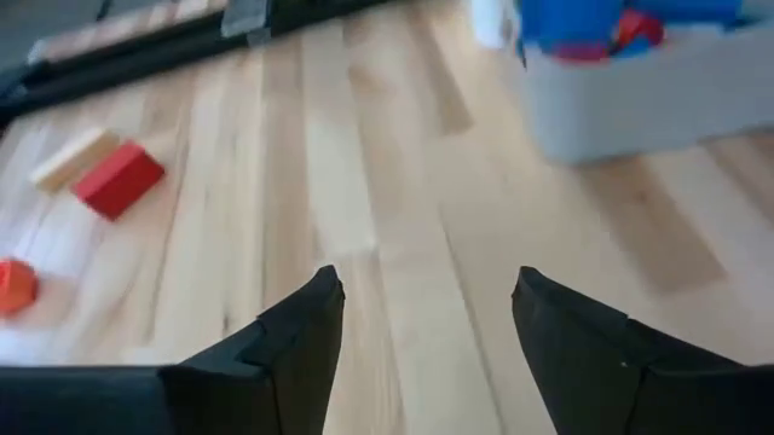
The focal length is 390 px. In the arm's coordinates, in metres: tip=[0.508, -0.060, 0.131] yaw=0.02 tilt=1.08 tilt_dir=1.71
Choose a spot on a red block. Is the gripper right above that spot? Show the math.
Red block: at (127, 173)
Going straight down, the gripper lands at: (465, 404)
Offset right in the picture ≈ -0.243 m
Offset up in the picture ≈ 0.179 m
Picture right, in the arm's axes = (cos(yaw), sin(yaw)) = (cos(0.02), sin(0.02)) = (1.000, 0.020)
Picture up, in the arm's axes = (-sin(yaw), cos(yaw)) = (-0.020, 1.000)
Move = offset right × picture right + offset up × picture up = -0.243 × (1.000, 0.020) + 0.179 × (-0.020, 1.000) = (-0.247, 0.174) m
New position = tip + move = (0.508, -0.060) + (-0.247, 0.174) = (0.261, 0.114) m
Length of the move = √((-0.247)² + 0.174²) = 0.302 m
Lined up (within 0.02 m)? 0.302 ≥ 0.02, so no
